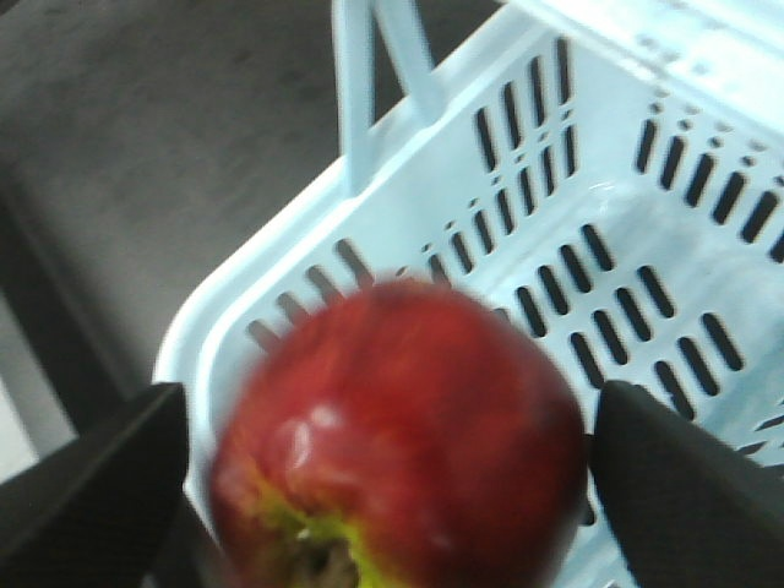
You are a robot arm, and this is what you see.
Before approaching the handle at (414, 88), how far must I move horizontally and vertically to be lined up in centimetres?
right 0.9 centimetres and up 5.5 centimetres
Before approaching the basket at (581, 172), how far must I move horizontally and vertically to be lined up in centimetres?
right 10.2 centimetres and up 0.6 centimetres
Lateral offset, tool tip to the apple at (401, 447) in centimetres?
right 0.1 centimetres
